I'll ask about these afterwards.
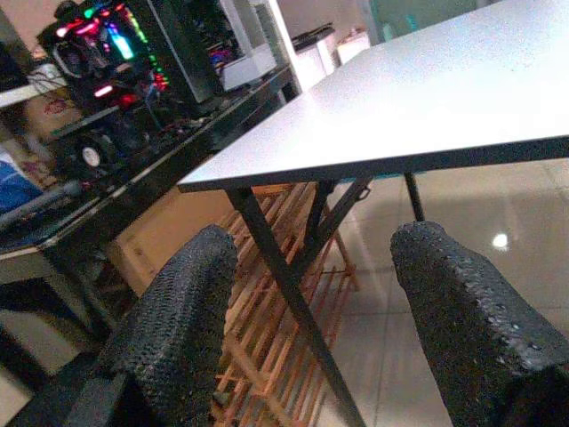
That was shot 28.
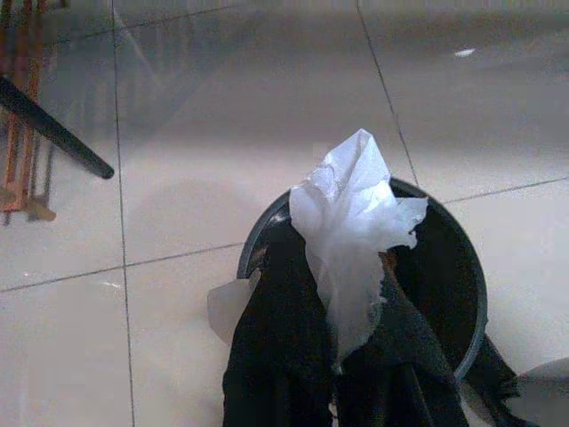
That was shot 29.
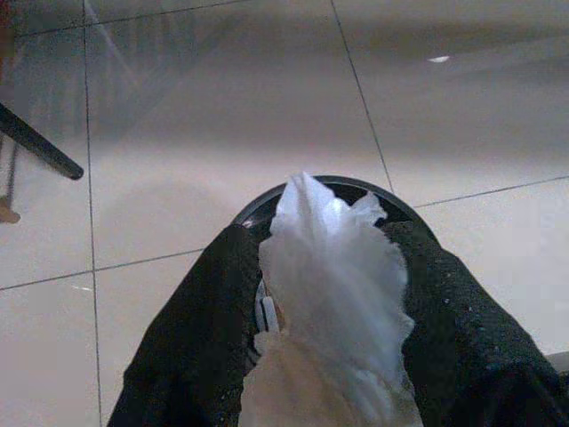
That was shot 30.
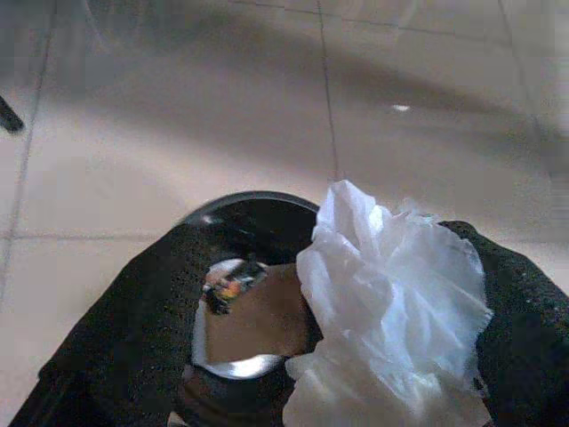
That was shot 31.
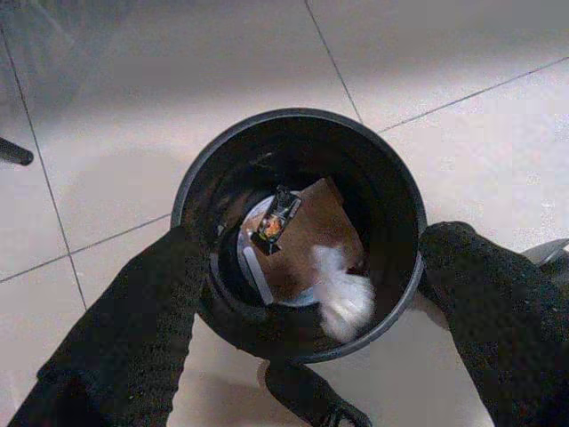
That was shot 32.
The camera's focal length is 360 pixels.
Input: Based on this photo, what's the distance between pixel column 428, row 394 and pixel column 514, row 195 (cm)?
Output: about 35.4 cm
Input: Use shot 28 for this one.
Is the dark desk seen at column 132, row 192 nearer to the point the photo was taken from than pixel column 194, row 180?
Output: no
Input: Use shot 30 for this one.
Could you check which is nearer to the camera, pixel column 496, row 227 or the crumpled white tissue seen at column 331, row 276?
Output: the crumpled white tissue seen at column 331, row 276
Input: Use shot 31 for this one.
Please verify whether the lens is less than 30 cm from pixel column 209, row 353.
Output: no
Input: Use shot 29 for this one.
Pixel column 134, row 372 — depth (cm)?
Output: about 57.5 cm
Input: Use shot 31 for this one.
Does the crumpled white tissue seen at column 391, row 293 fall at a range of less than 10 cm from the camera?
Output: yes
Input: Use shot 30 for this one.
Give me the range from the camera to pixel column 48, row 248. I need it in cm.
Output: about 61.1 cm
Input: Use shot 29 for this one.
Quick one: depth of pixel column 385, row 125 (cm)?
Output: about 68.2 cm
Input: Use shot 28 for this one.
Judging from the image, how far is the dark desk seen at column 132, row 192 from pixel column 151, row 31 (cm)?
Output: about 42.8 cm
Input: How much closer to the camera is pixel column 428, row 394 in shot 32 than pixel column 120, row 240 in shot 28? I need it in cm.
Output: 32.9 cm
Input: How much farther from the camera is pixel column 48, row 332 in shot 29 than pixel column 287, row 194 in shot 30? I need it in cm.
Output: 50.9 cm
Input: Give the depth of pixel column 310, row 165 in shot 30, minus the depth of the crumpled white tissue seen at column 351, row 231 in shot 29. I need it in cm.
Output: 59.5 cm
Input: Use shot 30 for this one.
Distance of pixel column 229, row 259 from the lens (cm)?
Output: about 7.8 cm
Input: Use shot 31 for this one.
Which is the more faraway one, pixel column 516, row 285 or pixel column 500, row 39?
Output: pixel column 500, row 39
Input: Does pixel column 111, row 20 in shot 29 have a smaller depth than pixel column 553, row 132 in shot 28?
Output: no
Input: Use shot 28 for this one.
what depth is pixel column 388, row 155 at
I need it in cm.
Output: about 35.7 cm
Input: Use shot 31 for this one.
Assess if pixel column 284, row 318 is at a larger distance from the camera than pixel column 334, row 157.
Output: no
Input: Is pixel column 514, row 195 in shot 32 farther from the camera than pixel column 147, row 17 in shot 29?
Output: no
